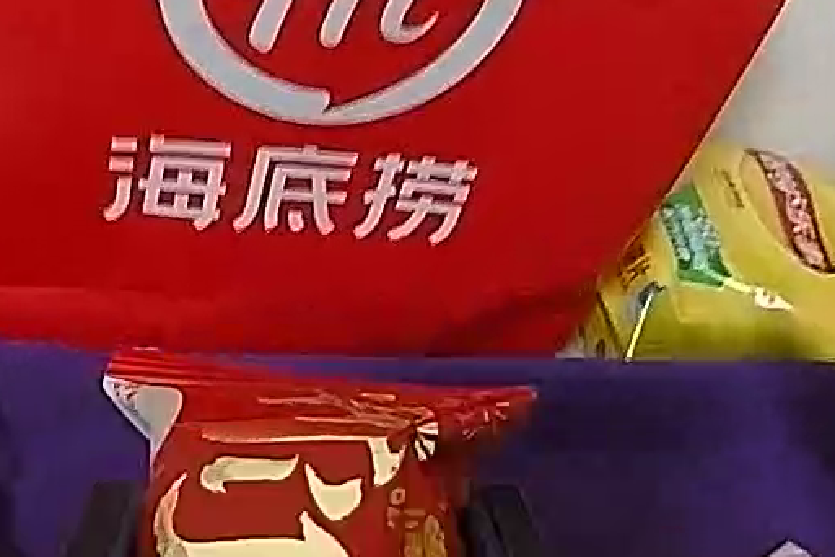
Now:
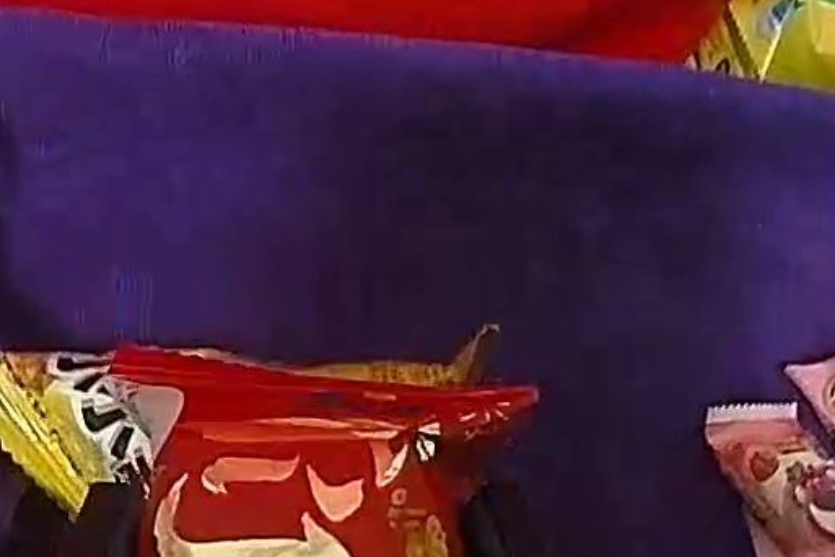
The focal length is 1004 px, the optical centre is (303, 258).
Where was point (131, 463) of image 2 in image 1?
out of view
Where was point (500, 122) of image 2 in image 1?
hidden
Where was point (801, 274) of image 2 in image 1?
[666, 507]
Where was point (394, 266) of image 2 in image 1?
hidden
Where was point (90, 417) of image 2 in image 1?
out of view
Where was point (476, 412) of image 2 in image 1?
on the gripper
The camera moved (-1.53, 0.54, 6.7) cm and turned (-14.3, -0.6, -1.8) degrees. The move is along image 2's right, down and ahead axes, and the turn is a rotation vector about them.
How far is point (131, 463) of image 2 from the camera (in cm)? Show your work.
In image 1: out of view, so can't triangulate
Depth by eye ≈ 15.4 cm
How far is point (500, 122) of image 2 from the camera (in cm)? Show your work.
In image 1: hidden, so can't triangulate
Depth by eye ≈ 23.1 cm
